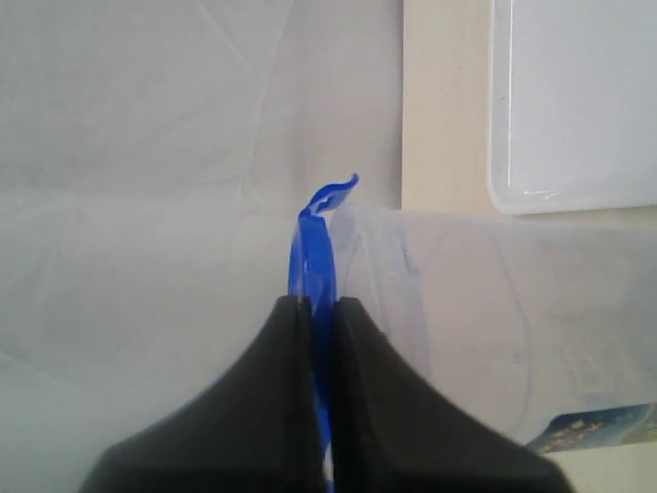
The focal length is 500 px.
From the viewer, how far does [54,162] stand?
523mm

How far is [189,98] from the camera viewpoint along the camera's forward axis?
55.5 cm

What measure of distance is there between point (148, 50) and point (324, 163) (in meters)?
0.23

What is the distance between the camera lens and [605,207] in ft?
0.87

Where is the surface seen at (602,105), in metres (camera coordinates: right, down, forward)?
(0.151, -0.064, 0.279)

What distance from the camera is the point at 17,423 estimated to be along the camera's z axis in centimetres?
50.5

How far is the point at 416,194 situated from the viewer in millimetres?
541

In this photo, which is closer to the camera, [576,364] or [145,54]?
[576,364]

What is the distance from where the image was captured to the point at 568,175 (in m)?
0.30

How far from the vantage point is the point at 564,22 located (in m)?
0.31

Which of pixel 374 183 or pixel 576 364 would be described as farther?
pixel 374 183

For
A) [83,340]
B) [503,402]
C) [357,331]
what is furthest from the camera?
[83,340]

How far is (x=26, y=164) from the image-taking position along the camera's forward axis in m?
0.52

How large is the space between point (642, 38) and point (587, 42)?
40mm

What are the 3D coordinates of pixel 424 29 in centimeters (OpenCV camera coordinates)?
(10.3, -20.4, 53.4)

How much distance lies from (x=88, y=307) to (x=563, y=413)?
497mm

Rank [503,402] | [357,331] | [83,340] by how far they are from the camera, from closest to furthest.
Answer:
[357,331] < [503,402] < [83,340]

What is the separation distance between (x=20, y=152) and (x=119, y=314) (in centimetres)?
19.2

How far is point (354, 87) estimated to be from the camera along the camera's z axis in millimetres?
591

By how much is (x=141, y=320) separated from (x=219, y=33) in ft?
1.06

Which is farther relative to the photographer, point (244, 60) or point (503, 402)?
point (244, 60)

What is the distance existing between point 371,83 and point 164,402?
16.54 inches

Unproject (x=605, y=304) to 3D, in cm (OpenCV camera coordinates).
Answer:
(7.6, 2.2, 13.9)
